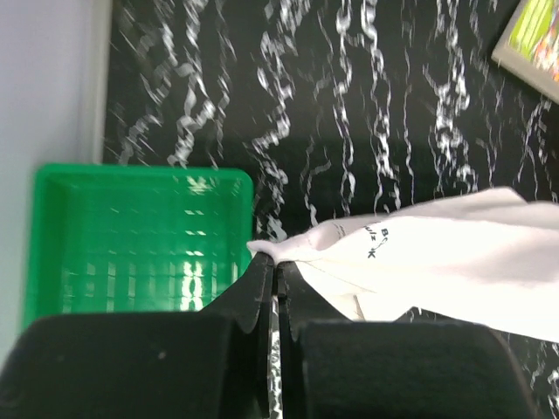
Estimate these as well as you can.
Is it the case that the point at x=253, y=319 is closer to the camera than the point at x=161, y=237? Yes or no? Yes
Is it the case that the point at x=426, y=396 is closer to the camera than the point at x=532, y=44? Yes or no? Yes
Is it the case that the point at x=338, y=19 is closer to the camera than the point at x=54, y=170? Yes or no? No
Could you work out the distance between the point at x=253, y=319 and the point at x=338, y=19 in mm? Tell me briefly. ~546 mm
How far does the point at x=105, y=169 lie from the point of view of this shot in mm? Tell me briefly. Around 388 mm.
